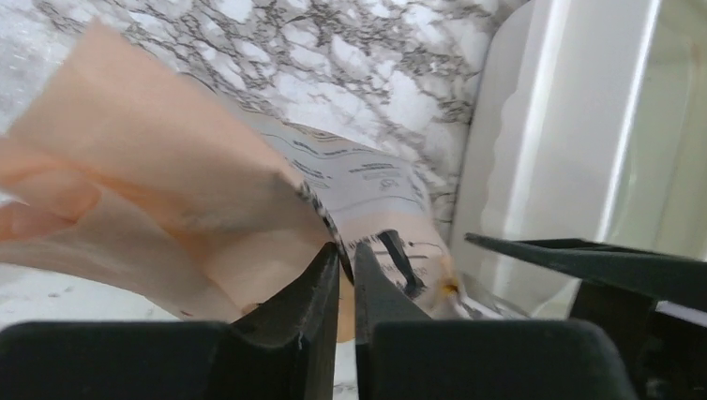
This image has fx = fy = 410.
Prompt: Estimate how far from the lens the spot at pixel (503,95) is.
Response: About 33.2 cm

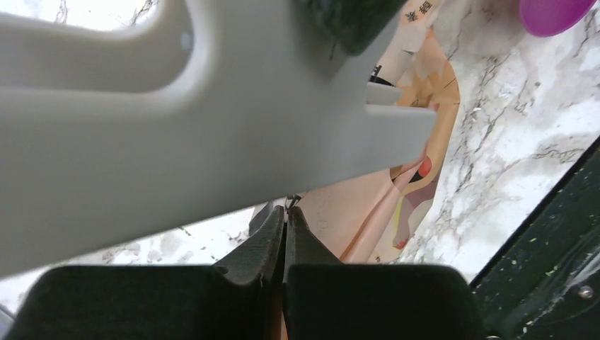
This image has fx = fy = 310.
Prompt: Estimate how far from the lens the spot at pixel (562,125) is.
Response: About 27.1 cm

